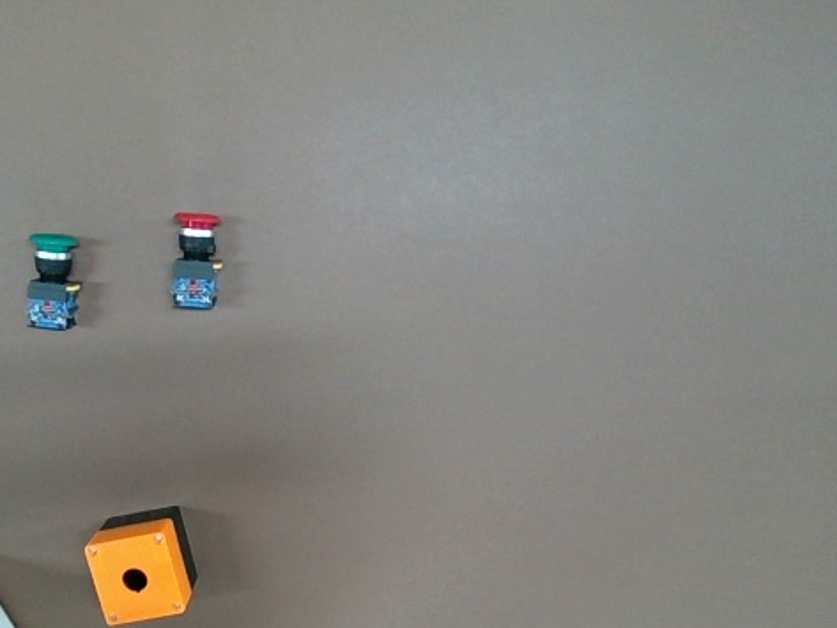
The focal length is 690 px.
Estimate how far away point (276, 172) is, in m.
0.575
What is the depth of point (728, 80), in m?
0.553
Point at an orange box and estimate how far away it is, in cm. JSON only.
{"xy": [140, 563], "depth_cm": 59.1}
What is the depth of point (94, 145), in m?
0.572
